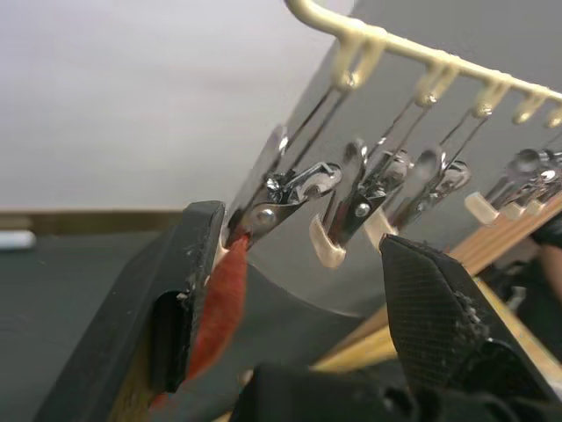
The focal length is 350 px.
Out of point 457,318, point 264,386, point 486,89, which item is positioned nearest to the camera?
point 264,386

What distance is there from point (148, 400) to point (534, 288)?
3.769ft

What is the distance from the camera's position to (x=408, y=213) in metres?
0.173

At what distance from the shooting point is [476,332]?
0.064 meters

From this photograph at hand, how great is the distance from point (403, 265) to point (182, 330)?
2.25 inches

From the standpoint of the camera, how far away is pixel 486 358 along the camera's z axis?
0.062 metres

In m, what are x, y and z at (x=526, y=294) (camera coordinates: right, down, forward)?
(0.675, 0.226, 0.930)

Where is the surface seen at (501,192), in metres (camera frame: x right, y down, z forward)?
(0.126, -0.011, 0.193)

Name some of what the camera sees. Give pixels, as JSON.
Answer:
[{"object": "end clip", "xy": [281, 189]}]

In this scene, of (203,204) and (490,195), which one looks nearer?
(203,204)

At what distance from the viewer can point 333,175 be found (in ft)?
0.453

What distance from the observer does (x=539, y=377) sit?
0.059 meters

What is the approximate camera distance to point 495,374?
0.061 meters

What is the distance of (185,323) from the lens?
64 millimetres

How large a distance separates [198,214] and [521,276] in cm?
111.0

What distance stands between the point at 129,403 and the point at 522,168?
0.689ft

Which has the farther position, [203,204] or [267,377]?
[203,204]

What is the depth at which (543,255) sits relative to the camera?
0.948 m
